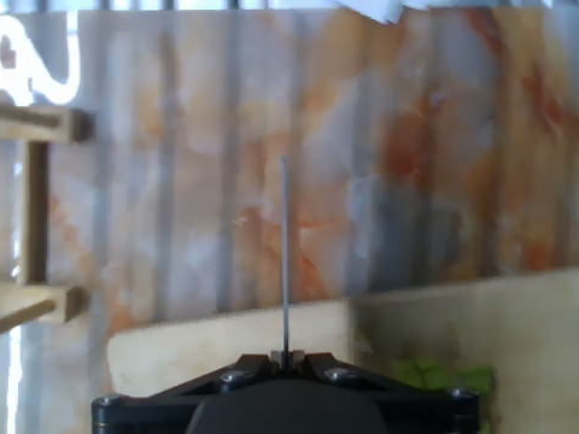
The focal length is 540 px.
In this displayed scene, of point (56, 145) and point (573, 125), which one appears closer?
point (573, 125)

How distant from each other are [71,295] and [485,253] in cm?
25.5

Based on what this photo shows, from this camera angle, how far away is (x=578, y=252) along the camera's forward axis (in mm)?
320

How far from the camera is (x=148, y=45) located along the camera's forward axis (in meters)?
0.333

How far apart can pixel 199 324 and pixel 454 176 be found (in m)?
0.176

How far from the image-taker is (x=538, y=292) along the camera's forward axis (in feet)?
1.011

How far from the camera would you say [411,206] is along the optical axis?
32.8cm

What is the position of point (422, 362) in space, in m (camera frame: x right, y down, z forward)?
(0.076, 0.083, 0.313)

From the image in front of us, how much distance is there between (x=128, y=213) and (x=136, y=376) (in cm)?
10.0

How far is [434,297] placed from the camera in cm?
31.4

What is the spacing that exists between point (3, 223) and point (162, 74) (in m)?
0.139

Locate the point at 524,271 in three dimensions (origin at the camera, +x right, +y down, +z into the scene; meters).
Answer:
(0.140, 0.033, 0.324)

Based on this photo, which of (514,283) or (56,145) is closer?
(514,283)

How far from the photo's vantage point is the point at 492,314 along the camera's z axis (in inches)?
12.24

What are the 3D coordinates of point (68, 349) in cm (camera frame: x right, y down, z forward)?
(-14.2, 8.5, 35.3)

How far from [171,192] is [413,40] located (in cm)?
17.2

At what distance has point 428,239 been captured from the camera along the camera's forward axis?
0.328 meters

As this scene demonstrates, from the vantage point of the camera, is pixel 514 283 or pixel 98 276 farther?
pixel 98 276

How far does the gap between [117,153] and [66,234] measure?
0.200ft

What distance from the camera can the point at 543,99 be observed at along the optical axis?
0.316 m

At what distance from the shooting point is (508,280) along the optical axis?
1.023 feet
